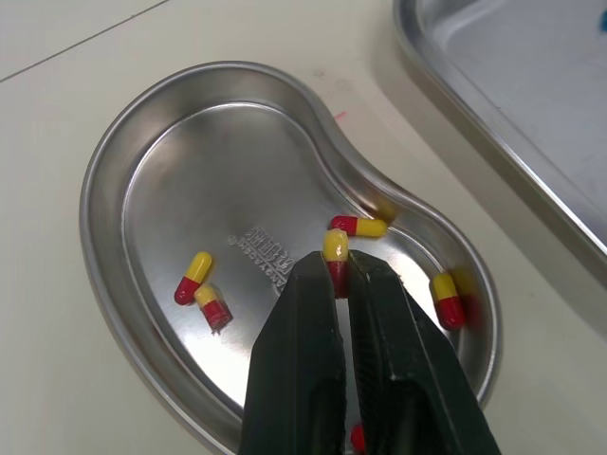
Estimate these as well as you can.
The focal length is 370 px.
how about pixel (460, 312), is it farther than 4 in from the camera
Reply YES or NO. YES.
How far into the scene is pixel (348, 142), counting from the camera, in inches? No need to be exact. Roughly 6 in from the viewpoint.
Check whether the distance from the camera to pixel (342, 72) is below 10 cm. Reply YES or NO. NO.
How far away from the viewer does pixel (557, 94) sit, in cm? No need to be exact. Close to 17 cm.
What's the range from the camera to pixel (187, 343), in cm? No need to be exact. Somewhere near 15 cm.
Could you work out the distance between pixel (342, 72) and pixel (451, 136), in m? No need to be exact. Approximately 0.06 m.
